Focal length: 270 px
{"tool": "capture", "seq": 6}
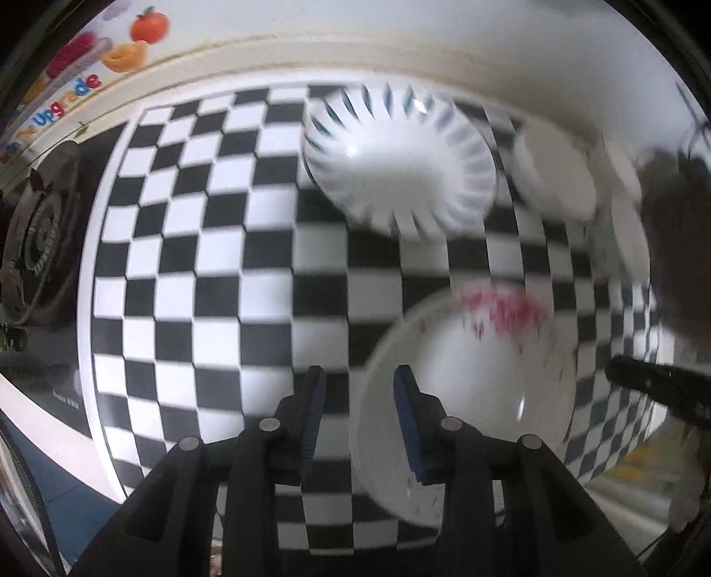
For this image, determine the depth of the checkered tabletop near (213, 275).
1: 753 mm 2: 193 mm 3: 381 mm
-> 2: 193 mm
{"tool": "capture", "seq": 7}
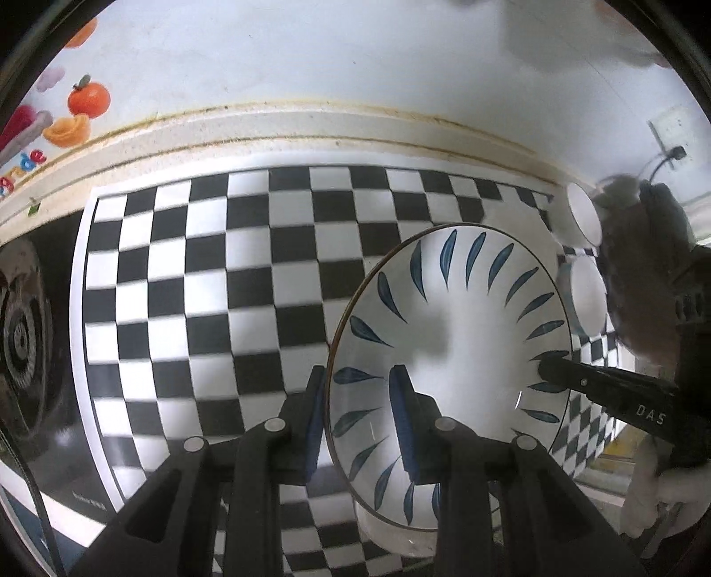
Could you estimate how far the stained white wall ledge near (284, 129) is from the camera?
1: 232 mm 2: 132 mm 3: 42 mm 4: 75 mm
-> 1: 232 mm
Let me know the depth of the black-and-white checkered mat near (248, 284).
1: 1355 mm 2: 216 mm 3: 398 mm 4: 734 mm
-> 2: 216 mm
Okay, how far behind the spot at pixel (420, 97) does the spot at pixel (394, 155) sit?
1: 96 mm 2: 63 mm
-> 2: 63 mm
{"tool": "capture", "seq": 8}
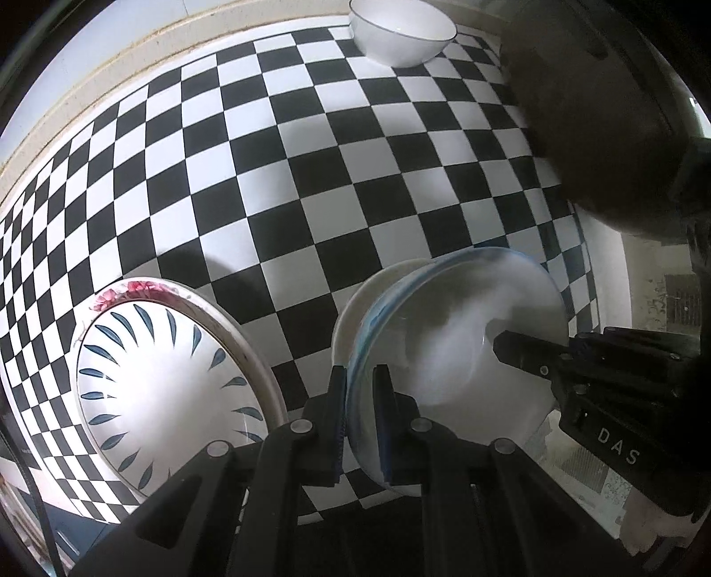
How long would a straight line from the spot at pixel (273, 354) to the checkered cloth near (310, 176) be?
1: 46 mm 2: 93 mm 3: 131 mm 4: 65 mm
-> 3: 131 mm
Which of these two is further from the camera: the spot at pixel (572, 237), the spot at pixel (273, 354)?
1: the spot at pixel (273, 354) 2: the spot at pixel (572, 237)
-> 2: the spot at pixel (572, 237)
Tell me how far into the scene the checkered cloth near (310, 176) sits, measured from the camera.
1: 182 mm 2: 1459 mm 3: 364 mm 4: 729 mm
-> 1: 182 mm
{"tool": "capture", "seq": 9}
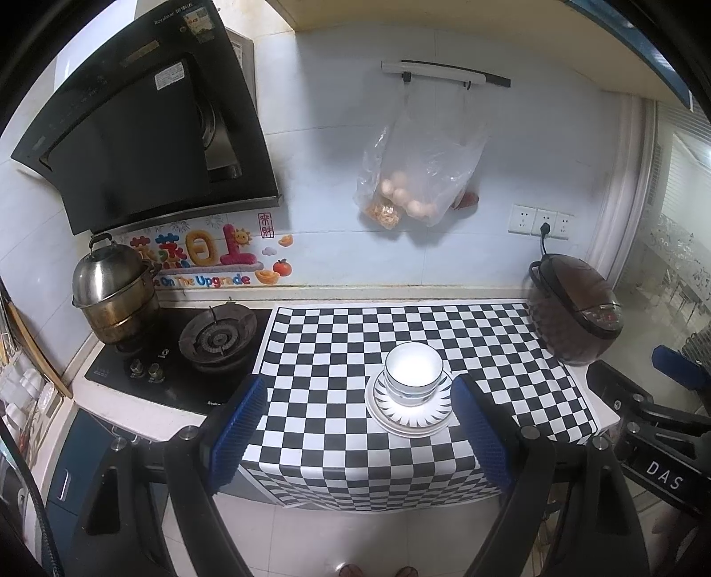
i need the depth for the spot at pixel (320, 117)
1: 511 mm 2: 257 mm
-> 1: 511 mm
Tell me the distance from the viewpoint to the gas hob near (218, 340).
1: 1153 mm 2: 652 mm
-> 2: 652 mm
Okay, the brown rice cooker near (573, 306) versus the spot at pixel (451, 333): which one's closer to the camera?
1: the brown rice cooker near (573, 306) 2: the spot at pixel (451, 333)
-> 1: the brown rice cooker near (573, 306)
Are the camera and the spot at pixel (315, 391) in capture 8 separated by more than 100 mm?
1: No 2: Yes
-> 2: Yes
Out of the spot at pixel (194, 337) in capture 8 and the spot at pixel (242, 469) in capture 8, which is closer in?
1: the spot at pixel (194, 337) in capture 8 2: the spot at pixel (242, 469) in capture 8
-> 2: the spot at pixel (242, 469) in capture 8
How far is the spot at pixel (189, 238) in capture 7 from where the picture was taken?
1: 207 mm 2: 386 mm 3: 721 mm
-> 1: 207 mm
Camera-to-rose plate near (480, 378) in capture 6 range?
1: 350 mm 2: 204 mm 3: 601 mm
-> 2: 204 mm
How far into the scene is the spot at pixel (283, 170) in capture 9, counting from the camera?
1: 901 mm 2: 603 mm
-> 2: 603 mm
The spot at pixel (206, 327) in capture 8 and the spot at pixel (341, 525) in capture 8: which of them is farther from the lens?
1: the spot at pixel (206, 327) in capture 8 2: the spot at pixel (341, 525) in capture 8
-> 2: the spot at pixel (341, 525) in capture 8
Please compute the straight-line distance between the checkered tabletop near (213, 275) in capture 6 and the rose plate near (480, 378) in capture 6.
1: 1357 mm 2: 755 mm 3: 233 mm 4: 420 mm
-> 3: 233 mm
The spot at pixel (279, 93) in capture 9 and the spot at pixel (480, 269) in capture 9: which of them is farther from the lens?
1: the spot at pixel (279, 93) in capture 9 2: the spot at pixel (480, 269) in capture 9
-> 2: the spot at pixel (480, 269) in capture 9
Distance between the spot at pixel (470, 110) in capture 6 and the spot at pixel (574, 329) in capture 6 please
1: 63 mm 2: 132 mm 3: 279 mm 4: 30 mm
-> 3: 279 mm
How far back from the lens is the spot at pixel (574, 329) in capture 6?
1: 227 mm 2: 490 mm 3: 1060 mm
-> 1: 227 mm
